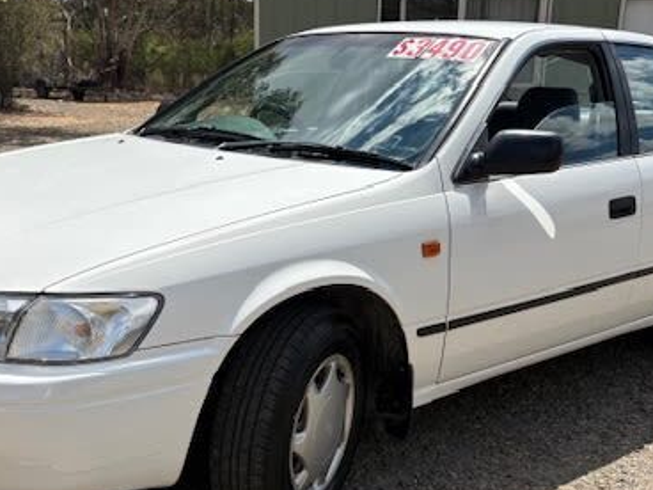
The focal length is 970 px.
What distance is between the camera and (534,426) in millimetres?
4172

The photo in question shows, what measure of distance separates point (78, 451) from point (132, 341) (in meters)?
0.32

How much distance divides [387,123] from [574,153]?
3.00 ft

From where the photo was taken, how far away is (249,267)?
2764 millimetres

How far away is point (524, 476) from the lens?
3.69 m

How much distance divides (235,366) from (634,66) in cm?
266

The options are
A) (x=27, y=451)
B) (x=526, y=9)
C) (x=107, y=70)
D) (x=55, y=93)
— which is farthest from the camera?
(x=107, y=70)

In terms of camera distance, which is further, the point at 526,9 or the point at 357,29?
the point at 526,9

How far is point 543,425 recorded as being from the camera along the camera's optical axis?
4.20 meters

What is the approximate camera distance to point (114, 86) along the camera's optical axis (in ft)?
112

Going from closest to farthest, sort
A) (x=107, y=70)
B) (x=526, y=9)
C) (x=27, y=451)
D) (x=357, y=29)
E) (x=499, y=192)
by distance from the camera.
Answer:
1. (x=27, y=451)
2. (x=499, y=192)
3. (x=357, y=29)
4. (x=526, y=9)
5. (x=107, y=70)

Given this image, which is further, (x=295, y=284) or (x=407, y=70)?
(x=407, y=70)

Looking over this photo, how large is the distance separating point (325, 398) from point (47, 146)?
1.85 metres

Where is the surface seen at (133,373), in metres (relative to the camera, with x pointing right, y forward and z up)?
(-0.50, 2.51, -0.34)

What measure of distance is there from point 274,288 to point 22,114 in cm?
1972

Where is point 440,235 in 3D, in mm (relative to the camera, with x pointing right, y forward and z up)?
(384, 3282, 31)

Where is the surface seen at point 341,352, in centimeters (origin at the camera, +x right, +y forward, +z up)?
(5, 307, -34)

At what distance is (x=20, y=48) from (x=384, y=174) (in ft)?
67.4

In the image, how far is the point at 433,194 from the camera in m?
3.31

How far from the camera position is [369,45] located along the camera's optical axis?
13.3 feet

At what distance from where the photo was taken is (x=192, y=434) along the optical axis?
106 inches

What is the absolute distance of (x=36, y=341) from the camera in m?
2.46

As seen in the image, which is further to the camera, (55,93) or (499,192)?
(55,93)
